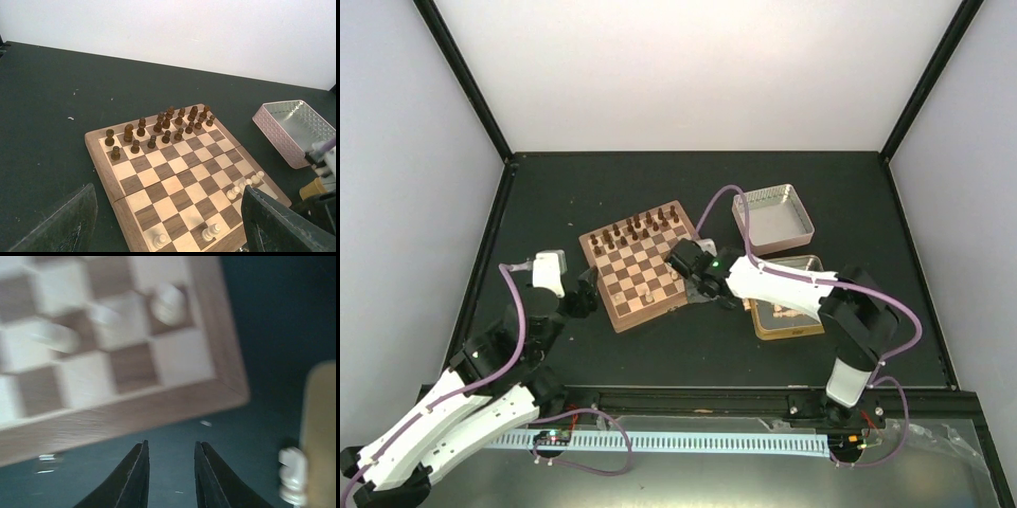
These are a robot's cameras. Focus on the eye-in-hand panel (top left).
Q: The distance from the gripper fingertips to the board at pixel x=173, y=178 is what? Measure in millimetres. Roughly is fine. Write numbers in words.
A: Two hundred sixty-four millimetres
